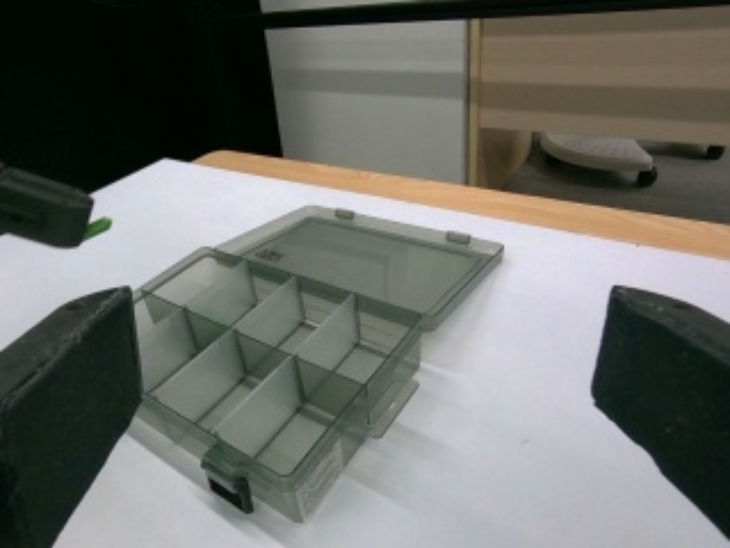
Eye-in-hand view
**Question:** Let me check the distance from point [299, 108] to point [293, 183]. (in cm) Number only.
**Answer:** 129.1

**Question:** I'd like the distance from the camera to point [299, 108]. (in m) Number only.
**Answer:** 1.763

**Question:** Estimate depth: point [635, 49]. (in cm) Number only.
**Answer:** 121.5

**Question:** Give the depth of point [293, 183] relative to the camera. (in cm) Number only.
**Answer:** 57.7

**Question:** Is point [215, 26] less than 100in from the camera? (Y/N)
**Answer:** Y

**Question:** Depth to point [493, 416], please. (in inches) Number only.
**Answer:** 11.1

